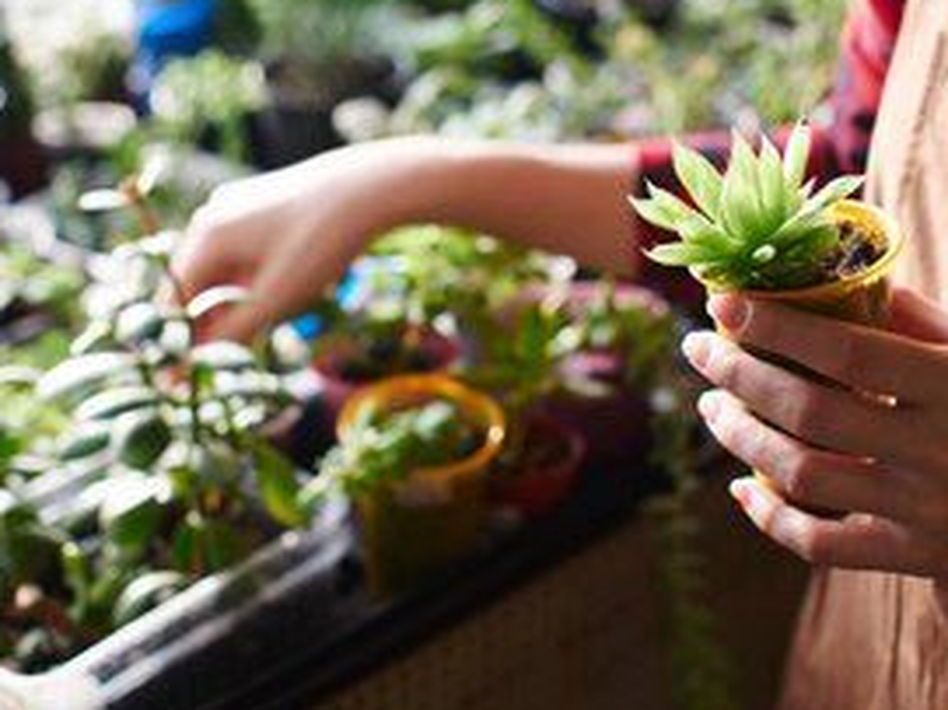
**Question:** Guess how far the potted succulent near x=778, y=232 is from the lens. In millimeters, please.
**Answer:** ~683 mm

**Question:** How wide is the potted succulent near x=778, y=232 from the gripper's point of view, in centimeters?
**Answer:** ~8.0 cm

